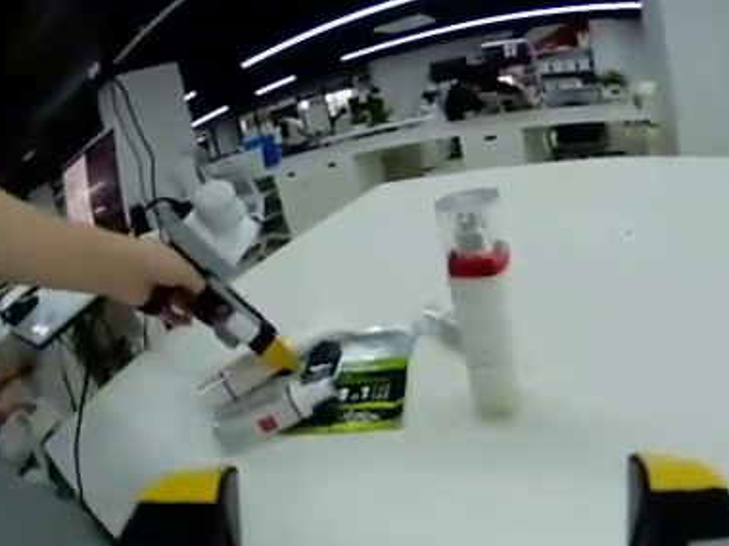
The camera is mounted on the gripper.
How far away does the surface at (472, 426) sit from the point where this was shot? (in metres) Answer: 0.280
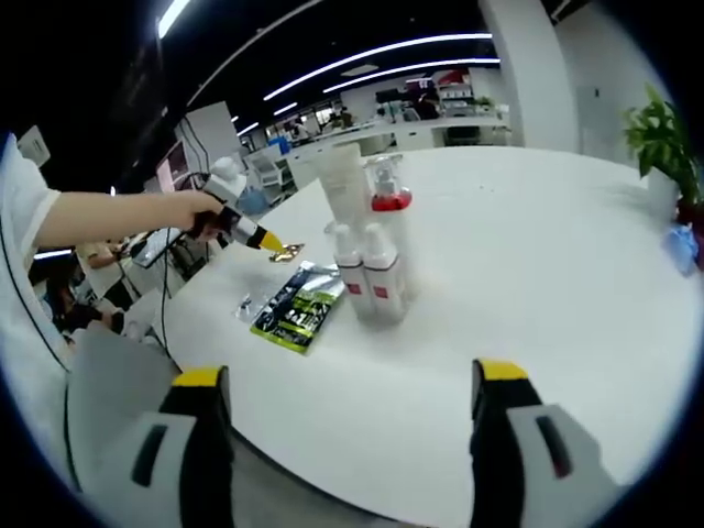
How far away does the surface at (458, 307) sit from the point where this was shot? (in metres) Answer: 0.241
